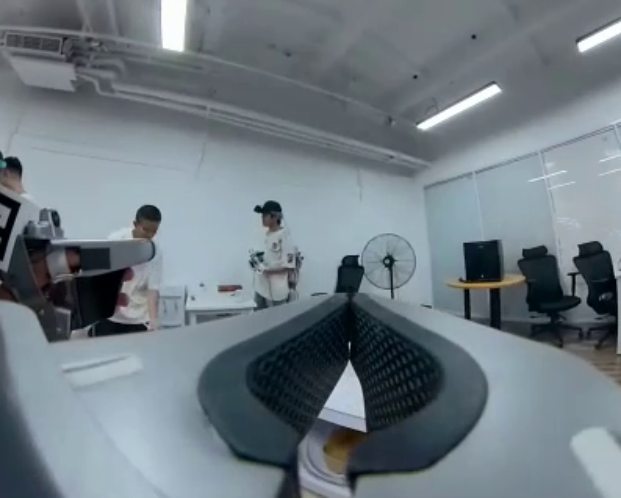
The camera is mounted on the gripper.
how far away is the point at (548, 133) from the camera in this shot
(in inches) Around 78 in
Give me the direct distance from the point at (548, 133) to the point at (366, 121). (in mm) Around 3107 mm
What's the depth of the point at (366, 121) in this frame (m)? Around 3.80 m
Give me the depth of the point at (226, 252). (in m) Around 2.98 m
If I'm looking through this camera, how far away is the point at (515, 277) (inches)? Around 89 in
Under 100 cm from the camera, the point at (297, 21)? No
